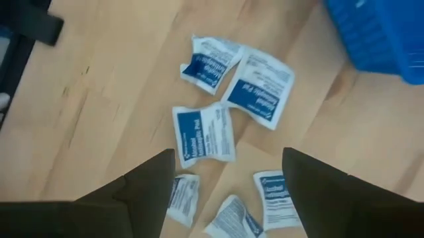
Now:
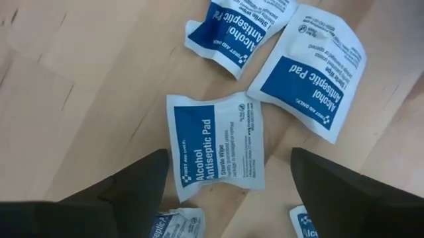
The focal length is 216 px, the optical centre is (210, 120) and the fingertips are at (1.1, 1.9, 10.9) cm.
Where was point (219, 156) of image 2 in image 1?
[206, 141]
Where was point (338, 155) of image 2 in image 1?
[280, 138]
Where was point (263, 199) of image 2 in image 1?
[236, 167]
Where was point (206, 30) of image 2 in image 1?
[192, 67]
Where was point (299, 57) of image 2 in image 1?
[248, 79]
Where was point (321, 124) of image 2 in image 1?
[265, 118]
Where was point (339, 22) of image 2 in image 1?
[269, 57]
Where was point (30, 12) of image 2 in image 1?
[95, 66]
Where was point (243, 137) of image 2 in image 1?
[220, 129]
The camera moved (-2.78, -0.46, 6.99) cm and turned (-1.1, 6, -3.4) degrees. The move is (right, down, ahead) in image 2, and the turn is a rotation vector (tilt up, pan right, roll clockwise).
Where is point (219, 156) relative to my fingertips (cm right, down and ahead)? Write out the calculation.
Match in image 1: (206, 141)
Lens distortion: small
Corrected for the turn = (206, 141) rotated by (1.1, -6, 3.4) degrees = (182, 136)
Disparity in x = 182 - 219 = -37 px
Pixels from centre = 182 - 210 = -28 px
Depth = (focal length × move right - pixels from centre × move ahead) / disparity = (216 × (-2.78) - (-28) × 6.99) / (-37) = (-600.48 - (-195.72)) / (-37) = -404.76 / (-37) = 10.9 cm
Right of the camera = (x - centre x) × depth / focal length = (219 - 210) × 10.9 / 216 = 0.5 cm
Down from the camera = (y - centre y) × depth / focal length = (156 - 120) × 10.9 / 216 = 1.8 cm
Offset = (right, down, depth) - fingertips = (0.5, 1.8, 10.9) - (1.1, 1.9, 10.9) = (-0.6, -0.1, 0.0) cm
If I closed now, would that point be between the fingertips? yes
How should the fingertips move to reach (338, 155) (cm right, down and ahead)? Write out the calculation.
Match in image 1: (280, 138)
Lens distortion: small
Corrected for the turn = (280, 138) rotated by (1.1, -6, 3.4) degrees = (255, 137)
Disparity in x = 255 - 338 = -83 px
Pixels from centre = 255 - 210 = 45 px
Depth = (focal length × move right - pixels from centre × move ahead) / disparity = (216 × (-2.78) - 45 × 6.99) / (-83) = (-600.48 - 314.55) / (-83) = -915.03 / (-83) = 11.0 cm
Right of the camera = (x - centre x) × depth / focal length = (338 - 210) × 11.0 / 216 = 6.5 cm
Down from the camera = (y - centre y) × depth / focal length = (155 - 120) × 11.0 / 216 = 1.8 cm
Offset = (right, down, depth) - fingertips = (6.5, 1.8, 11.0) - (1.1, 1.9, 10.9) = (5.4, -0.1, 0.1) cm
If I closed now, would that point be between the fingertips? no
